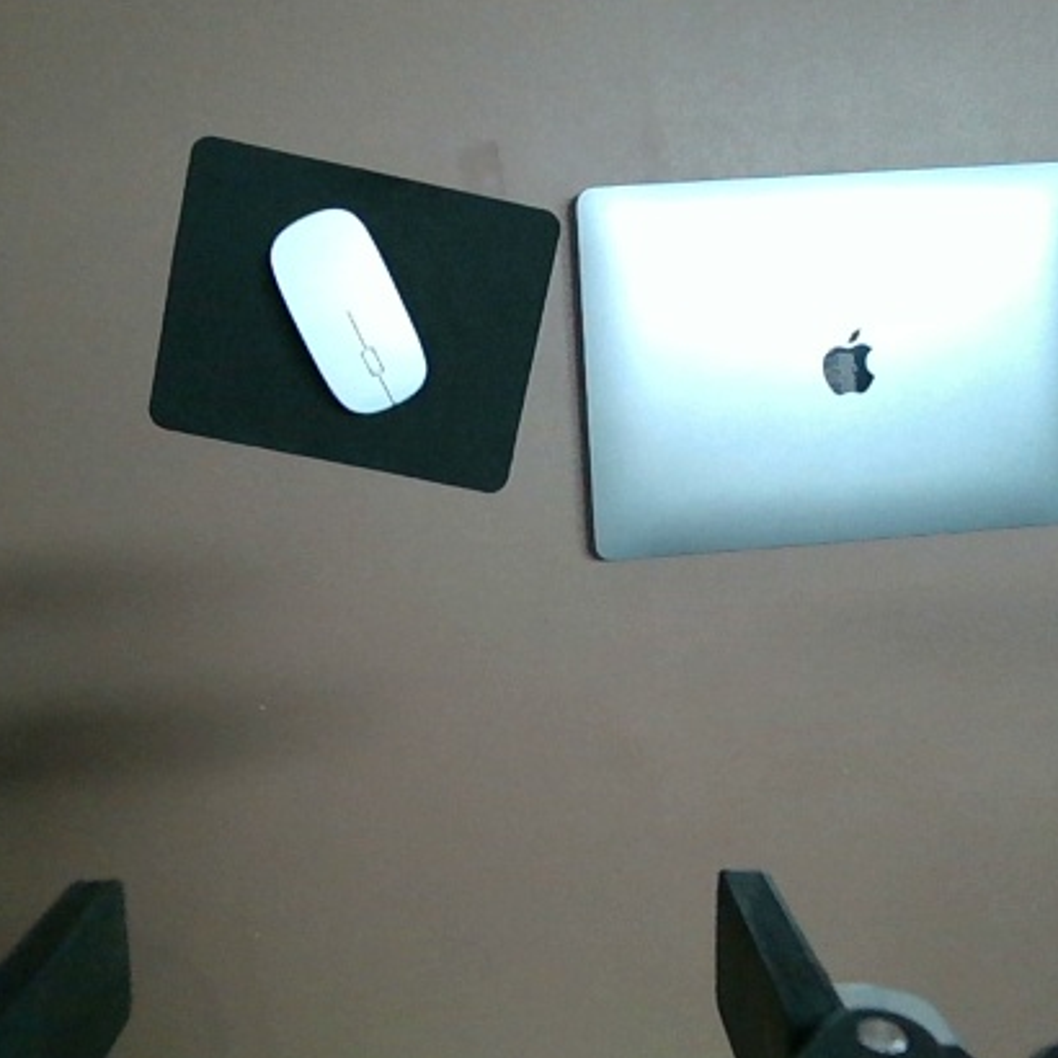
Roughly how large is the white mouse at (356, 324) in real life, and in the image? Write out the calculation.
Real size ~ 11.1 cm
Edge pixels: (302, 218), (395, 402)
Size in the image = sqrt((395 - 302)**2 + (402 - 218)**2) = 206 px
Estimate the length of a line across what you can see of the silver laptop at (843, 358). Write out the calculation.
Real size ~ 20.7 cm
Edge pixels: (834, 177), (853, 538)
Size in the image = sqrt((853 - 834)**2 + (538 - 177)**2) = 361 px
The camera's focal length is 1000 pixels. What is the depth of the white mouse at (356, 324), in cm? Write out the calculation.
Depth = focal length * real size / size in the image = 1000 * 11.1 / 206 = 53.9 cm
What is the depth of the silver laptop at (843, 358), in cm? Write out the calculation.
Depth = focal length * real size / size in the image = 1000 * 20.7 / 361 = 57.3 cm
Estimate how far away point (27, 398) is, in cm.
55.9
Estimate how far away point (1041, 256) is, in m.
0.572
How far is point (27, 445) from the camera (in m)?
0.564
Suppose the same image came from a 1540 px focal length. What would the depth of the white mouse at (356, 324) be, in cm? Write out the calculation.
Depth = focal length * real size / size in the image = 1540 * 11.1 / 206 = 83.0 cm
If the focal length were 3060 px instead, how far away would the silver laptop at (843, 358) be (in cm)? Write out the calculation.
Depth = focal length * real size / size in the image = 3060 * 20.7 / 361 = 175.5 cm
